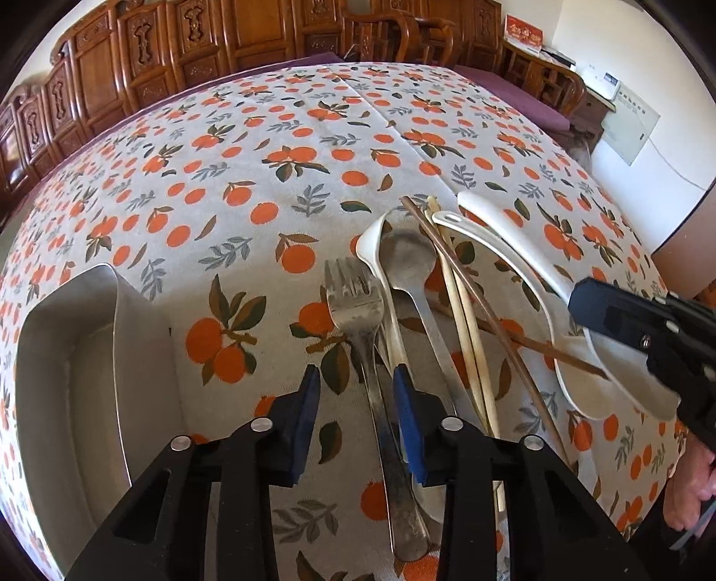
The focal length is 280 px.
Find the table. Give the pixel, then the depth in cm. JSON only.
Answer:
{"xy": [251, 133], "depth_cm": 23.8}

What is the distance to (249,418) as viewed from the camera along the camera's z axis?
4.79 inches

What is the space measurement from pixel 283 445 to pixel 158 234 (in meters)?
0.195

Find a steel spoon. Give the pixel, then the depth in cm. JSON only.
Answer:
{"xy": [410, 264], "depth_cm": 15.5}

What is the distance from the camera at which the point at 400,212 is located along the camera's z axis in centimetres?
18.7

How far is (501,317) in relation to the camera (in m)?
0.154

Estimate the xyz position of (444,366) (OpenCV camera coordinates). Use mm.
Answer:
(45, 32, 135)

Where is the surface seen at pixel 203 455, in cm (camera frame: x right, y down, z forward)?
(-4.6, 4.5, 6.4)

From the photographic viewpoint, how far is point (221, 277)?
0.156m

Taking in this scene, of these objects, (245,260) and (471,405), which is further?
(245,260)

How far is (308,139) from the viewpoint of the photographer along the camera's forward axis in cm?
23.1

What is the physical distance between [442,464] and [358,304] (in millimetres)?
87

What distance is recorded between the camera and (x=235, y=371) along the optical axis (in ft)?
0.432

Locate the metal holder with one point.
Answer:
[90,339]

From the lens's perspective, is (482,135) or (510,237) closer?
(510,237)

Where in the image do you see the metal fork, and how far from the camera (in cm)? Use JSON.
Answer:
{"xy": [358, 308], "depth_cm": 13.5}

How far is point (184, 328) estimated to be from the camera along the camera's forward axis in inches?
5.52

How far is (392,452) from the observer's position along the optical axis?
117 mm

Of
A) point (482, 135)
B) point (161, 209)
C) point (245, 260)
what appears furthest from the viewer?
point (482, 135)

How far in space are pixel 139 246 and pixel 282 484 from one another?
0.210m

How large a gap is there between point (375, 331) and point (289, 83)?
1.385 feet
